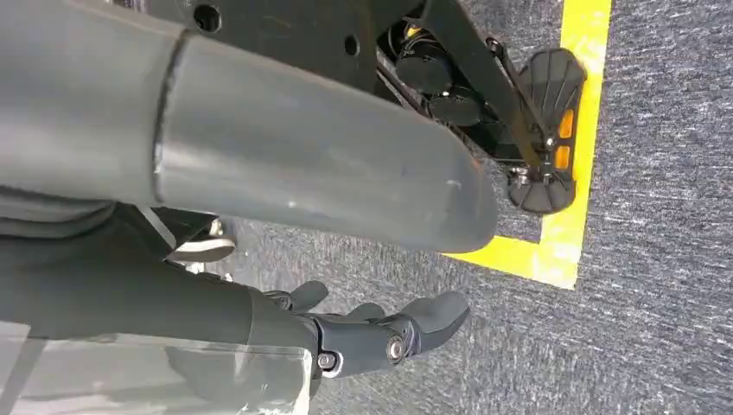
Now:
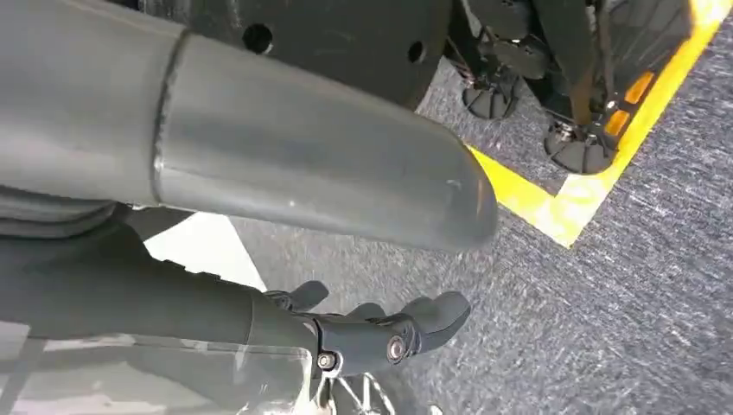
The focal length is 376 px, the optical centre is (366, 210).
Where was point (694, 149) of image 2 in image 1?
[637, 158]
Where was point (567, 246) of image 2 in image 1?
[571, 288]
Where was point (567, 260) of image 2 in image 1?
[578, 302]
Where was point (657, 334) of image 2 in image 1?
[704, 349]
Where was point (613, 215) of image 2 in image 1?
[599, 241]
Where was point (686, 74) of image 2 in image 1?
[599, 104]
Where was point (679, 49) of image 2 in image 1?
[583, 88]
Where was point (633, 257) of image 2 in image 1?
[637, 275]
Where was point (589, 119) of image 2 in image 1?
[537, 160]
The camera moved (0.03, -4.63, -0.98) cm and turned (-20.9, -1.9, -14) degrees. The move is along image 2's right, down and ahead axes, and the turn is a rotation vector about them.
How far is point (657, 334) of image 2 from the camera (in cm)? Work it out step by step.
In image 1: (704, 349)
Lens distortion: small
Without the rotation = (704, 349) rotated by (20.9, 1.9, 14) degrees = (667, 281)
Shift in y = 281 - 334 = -53 px
Pixels from centre = 281 - 210 = 71 px
Depth = (focal length × move down - pixels from centre × move ahead) / shift = (376 × (-4.63) - 71 × (-0.98)) / (-53) = (-1740.88 - (-69.58)) / (-53) = -1671.3 / (-53) = 31.5 cm
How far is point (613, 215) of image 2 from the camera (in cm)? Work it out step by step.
In image 1: (599, 241)
Lens distortion: small
Without the rotation = (599, 241) rotated by (20.9, 1.9, 14) degrees = (621, 162)
Shift in y = 162 - 215 = -53 px
Pixels from centre = 162 - 210 = -48 px
Depth = (focal length × move down - pixels from centre × move ahead) / shift = (376 × (-4.63) - (-48) × (-0.98)) / (-53) = (-1740.88 - 47.04) / (-53) = -1787.92 / (-53) = 33.7 cm
